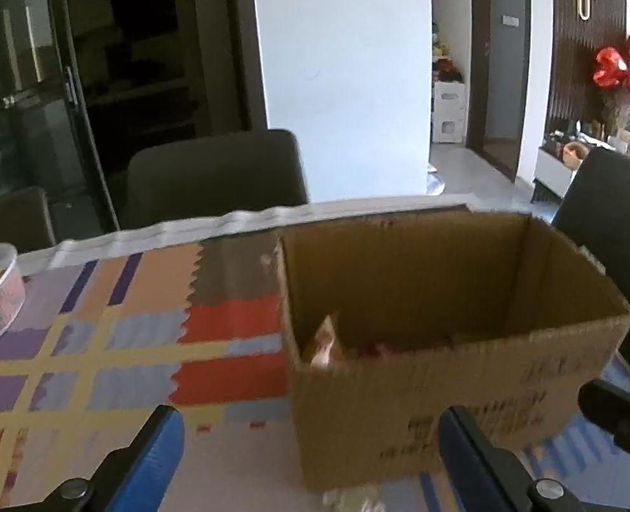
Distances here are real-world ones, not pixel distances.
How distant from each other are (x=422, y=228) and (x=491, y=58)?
3.50 metres

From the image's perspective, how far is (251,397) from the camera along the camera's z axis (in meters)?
0.34

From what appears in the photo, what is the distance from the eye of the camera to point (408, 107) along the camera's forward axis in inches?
52.61

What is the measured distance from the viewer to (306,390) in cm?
18.4

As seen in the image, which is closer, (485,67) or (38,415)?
(38,415)

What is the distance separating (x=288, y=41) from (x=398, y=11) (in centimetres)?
39.0

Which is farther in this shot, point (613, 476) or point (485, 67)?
point (485, 67)

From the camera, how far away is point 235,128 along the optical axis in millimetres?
1460

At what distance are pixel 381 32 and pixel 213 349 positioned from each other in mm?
1220

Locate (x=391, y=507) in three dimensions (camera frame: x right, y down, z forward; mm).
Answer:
(59, 186, 244)

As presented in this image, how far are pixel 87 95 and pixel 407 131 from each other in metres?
1.36

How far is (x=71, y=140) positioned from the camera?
4.450ft

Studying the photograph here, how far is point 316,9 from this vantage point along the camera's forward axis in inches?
44.14

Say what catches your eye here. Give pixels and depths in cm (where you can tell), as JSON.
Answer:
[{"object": "patterned tablecloth", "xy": [112, 359], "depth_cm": 39.2}, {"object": "small clear-wrapped candy", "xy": [354, 505]}]

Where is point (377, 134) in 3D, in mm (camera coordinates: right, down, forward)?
(227, -451, 1384)

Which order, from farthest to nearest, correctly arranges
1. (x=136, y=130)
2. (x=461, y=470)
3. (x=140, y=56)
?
(x=136, y=130) > (x=140, y=56) > (x=461, y=470)

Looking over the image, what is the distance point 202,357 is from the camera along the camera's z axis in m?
0.39

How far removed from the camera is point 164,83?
4.918 ft
